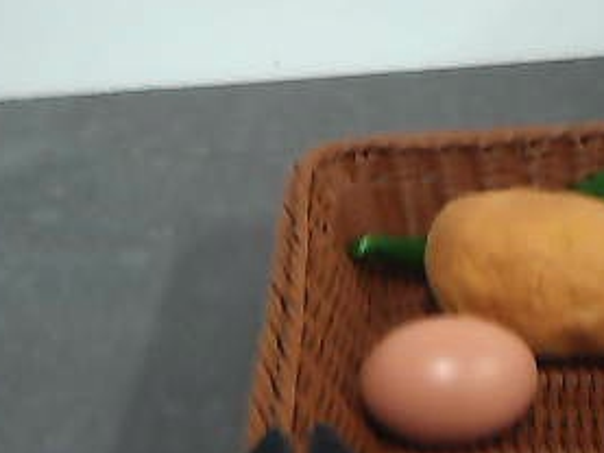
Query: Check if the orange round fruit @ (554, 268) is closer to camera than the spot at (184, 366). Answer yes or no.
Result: Yes.
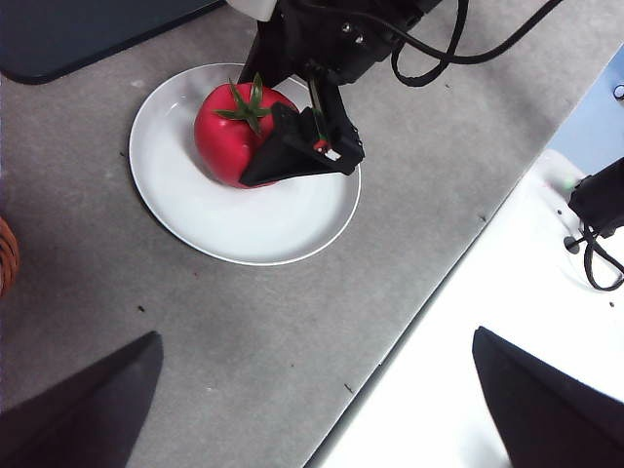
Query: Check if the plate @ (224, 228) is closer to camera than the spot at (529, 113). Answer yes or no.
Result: Yes.
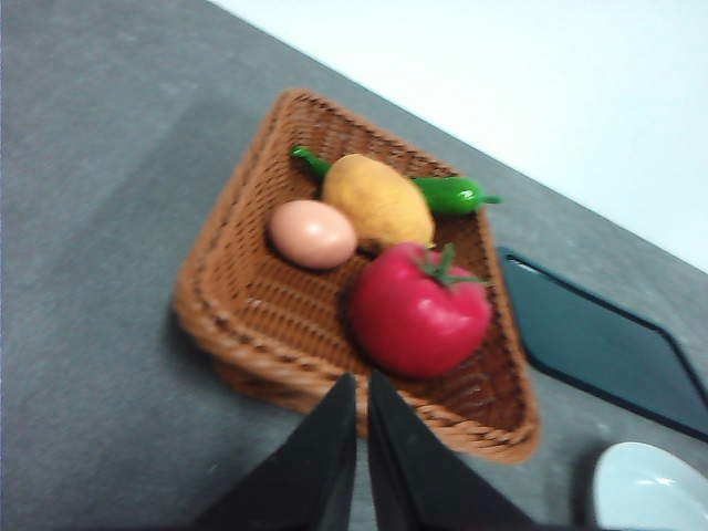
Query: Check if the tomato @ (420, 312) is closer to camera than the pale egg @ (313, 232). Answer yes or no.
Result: Yes.
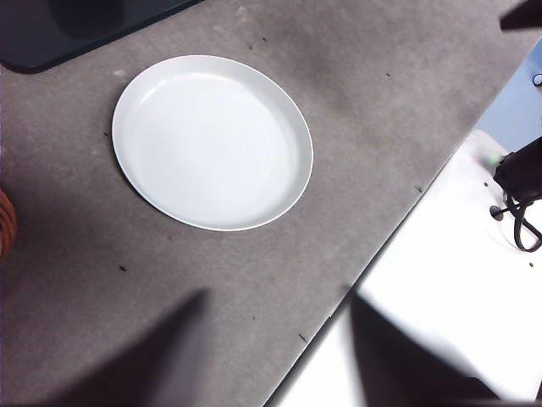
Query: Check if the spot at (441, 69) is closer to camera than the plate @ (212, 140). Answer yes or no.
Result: No.
